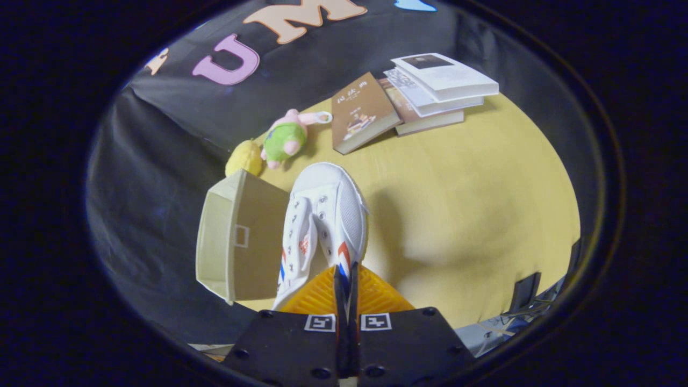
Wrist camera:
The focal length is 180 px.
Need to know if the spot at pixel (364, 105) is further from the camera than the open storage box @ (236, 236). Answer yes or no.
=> yes
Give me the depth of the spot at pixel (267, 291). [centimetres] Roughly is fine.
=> approximately 26 centimetres
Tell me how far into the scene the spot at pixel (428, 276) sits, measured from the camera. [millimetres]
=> approximately 250 millimetres
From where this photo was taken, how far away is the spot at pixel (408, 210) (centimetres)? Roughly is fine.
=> approximately 30 centimetres
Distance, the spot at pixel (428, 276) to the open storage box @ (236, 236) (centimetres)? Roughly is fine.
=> approximately 33 centimetres
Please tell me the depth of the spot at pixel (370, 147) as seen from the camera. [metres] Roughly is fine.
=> approximately 0.38 metres
